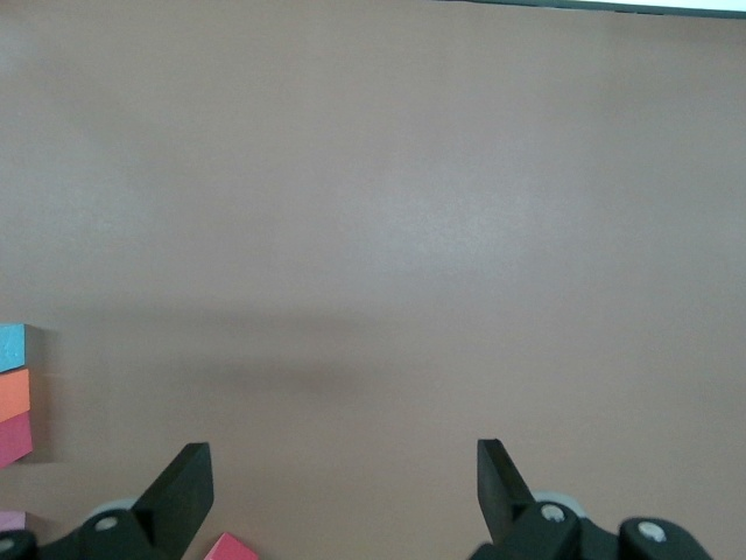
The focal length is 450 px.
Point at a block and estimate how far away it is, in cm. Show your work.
Position in the image: (12, 333)
Edge pixels: (12, 324), (12, 369)
Size in the image = 369 - 324 = 45 px
Real size ~ 6.1 cm
Depth = focal length * real size / size in the image = 450 * 6.1 / 45 = 61.0 cm
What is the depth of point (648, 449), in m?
0.634
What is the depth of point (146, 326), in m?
0.629
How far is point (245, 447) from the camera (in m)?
0.636
